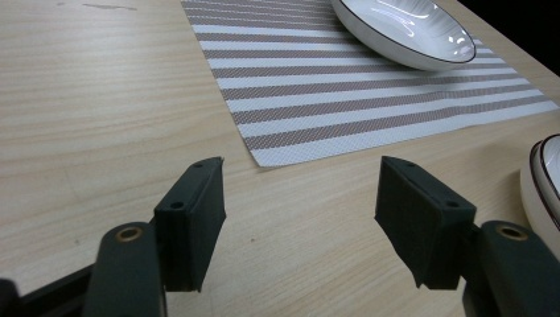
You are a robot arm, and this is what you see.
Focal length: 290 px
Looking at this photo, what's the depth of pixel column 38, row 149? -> 5.5 in
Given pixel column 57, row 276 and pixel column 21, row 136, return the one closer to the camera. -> pixel column 57, row 276
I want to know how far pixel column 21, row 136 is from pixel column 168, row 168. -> 2.8 in
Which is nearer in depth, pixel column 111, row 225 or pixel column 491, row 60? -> pixel column 111, row 225
